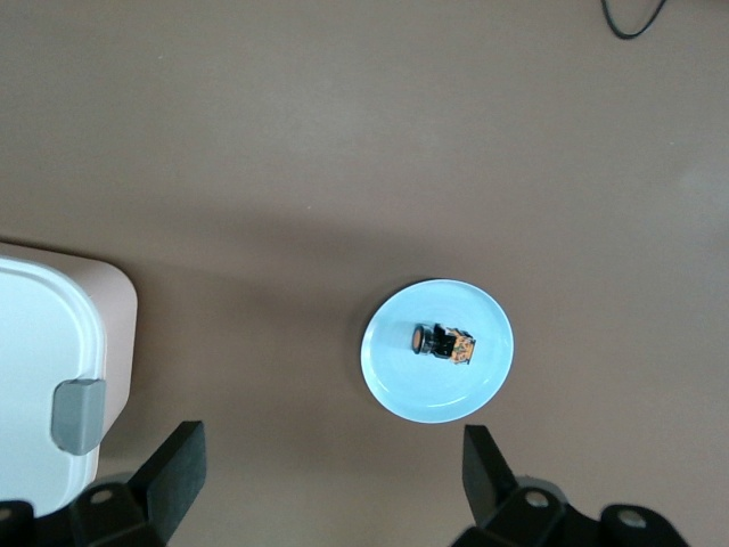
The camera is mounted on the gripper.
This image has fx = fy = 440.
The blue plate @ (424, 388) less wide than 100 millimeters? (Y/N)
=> N
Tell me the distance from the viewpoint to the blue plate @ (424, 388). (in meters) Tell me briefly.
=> The distance between the lens and the blue plate @ (424, 388) is 0.553 meters.
